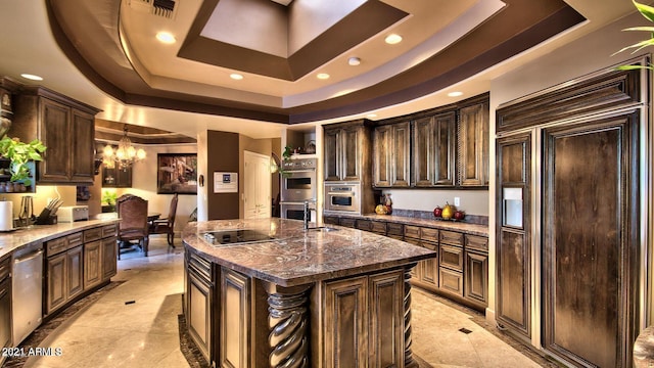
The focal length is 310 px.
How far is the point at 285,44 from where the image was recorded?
3322 mm

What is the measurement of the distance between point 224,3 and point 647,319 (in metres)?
3.84

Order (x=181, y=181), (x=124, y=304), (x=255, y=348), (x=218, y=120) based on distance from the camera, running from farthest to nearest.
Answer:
(x=181, y=181), (x=218, y=120), (x=124, y=304), (x=255, y=348)

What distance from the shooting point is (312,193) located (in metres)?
5.26

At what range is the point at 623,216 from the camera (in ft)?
6.04

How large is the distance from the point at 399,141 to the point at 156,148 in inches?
250

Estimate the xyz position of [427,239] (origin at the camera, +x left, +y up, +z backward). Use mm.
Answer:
(-1210, -670, -3738)

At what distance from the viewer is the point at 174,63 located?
11.2 feet

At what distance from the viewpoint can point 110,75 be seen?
3217 millimetres

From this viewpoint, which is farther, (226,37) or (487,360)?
(226,37)

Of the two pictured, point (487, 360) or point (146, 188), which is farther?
point (146, 188)

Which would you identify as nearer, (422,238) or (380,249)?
(380,249)

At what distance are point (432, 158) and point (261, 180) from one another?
13.3 feet

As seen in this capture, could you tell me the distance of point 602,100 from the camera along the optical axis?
1933mm

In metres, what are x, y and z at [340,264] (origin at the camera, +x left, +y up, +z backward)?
(-0.08, -0.44, -1.71)

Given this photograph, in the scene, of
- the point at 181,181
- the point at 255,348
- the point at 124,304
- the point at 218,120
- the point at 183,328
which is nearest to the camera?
the point at 255,348

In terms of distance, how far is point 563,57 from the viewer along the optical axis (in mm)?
2242

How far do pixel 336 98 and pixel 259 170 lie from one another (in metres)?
3.24

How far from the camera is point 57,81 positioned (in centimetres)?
301

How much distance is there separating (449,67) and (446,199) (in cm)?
182

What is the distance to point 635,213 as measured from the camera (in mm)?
1786

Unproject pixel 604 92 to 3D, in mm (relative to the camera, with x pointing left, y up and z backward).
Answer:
(-1713, 565, -1920)

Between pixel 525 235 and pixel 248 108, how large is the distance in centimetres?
387
